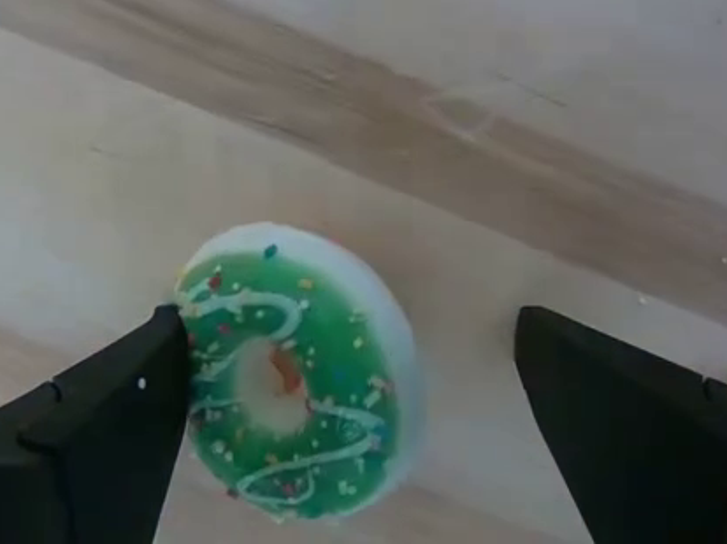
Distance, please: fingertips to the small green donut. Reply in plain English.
The Euclidean distance from the gripper fingertips to the small green donut is 2.5 centimeters.
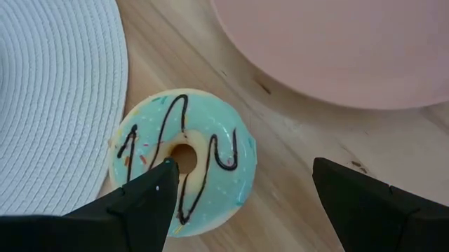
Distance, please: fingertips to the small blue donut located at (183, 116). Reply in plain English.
The Euclidean distance from the gripper fingertips to the small blue donut is 4.1 centimeters.
